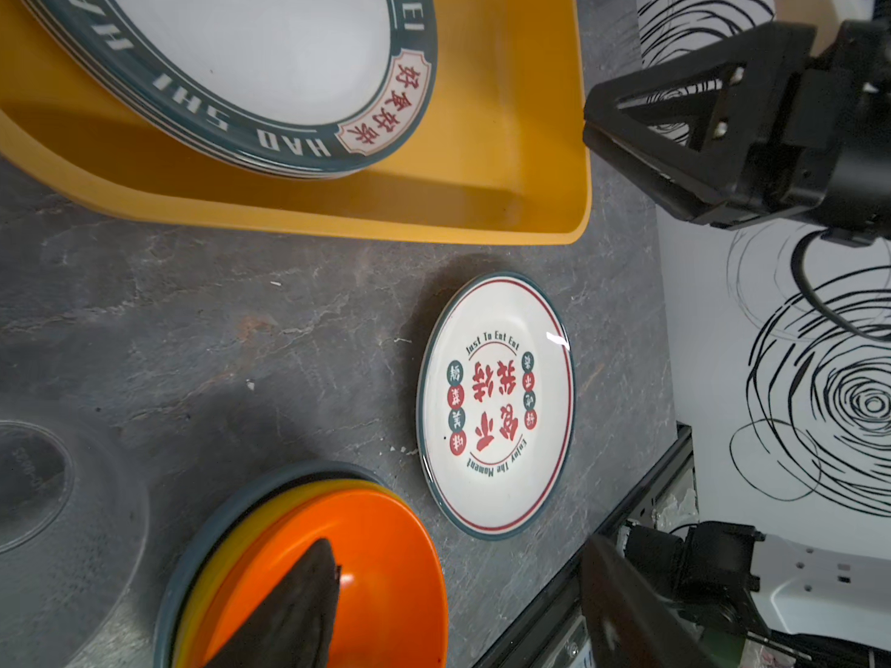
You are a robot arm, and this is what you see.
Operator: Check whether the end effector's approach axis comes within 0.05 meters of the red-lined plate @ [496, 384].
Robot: no
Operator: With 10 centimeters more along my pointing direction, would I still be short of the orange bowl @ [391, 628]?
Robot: no
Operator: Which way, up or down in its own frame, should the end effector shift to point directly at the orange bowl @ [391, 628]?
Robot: down
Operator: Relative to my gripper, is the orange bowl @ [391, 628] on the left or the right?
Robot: left
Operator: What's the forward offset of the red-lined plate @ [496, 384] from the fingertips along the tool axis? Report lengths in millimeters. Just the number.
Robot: 230
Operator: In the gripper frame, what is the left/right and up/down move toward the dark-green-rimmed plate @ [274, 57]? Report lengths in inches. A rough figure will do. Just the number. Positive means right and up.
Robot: -4, 4
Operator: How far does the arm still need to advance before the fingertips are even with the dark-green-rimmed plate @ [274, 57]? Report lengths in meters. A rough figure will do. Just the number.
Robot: 0.17
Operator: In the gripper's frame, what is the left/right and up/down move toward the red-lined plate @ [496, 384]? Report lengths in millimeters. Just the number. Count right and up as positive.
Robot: 34, -113
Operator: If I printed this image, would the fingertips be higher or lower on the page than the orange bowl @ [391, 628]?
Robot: higher
